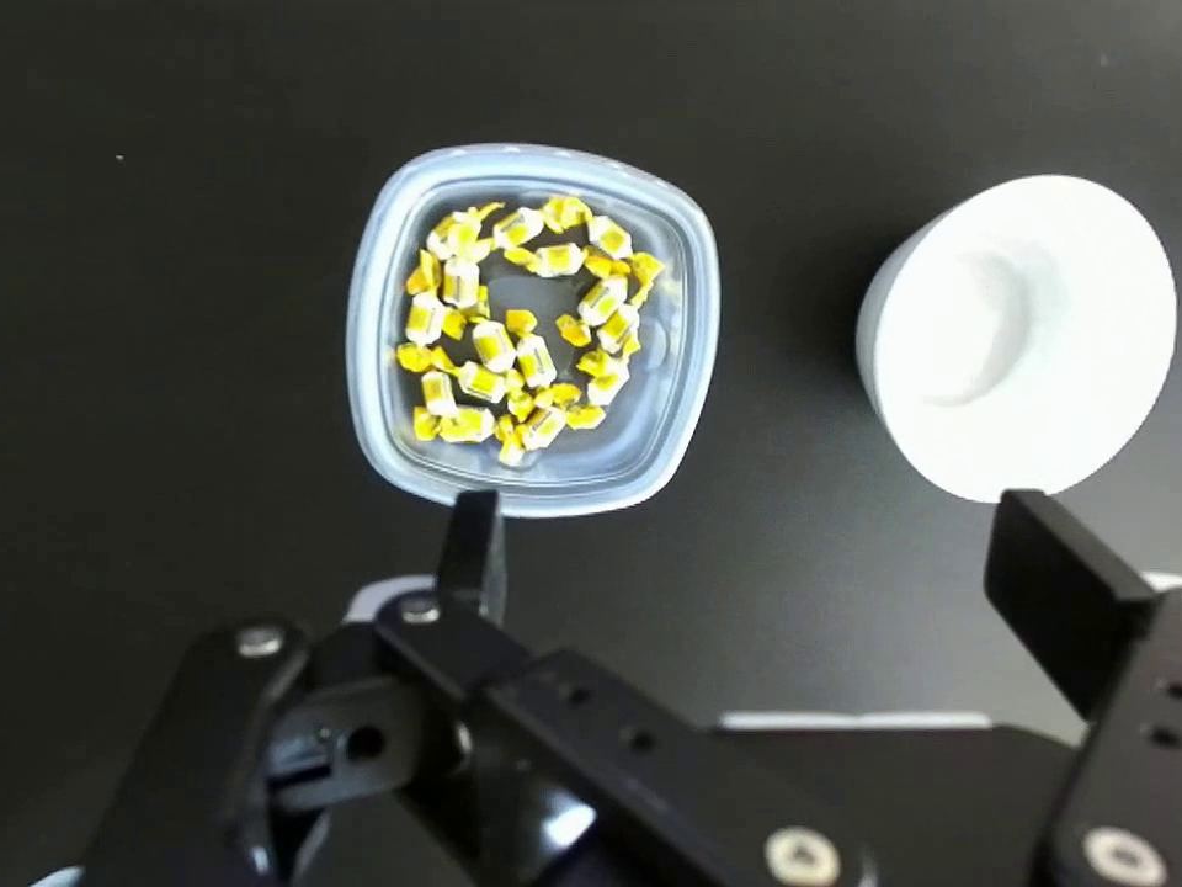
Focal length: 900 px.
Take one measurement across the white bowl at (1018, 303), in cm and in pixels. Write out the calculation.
Actual size ≈ 16.3 cm
Opposite edges: (886, 424), (1163, 255)
Size in pixels = √((1163 − 886)² + (424 − 255)²) = 324 px
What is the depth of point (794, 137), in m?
0.48
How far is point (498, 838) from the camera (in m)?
0.10
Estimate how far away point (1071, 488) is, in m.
0.56
